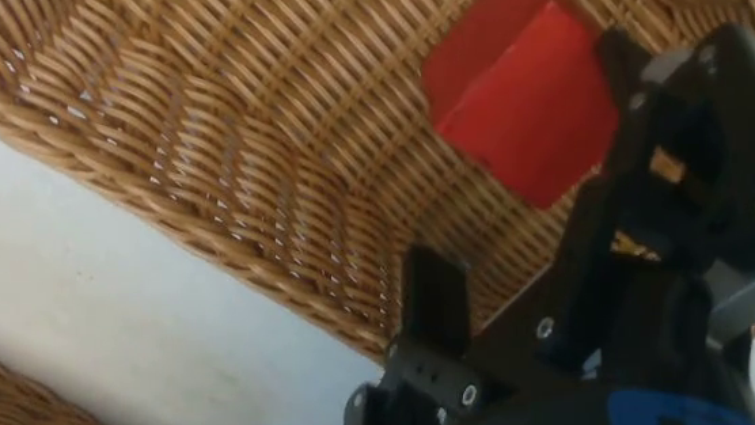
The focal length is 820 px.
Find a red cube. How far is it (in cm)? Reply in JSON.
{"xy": [523, 101], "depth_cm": 24.2}
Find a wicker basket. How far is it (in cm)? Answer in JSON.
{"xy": [231, 152], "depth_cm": 28.7}
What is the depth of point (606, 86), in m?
0.240
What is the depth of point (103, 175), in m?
0.253
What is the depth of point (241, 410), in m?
0.422
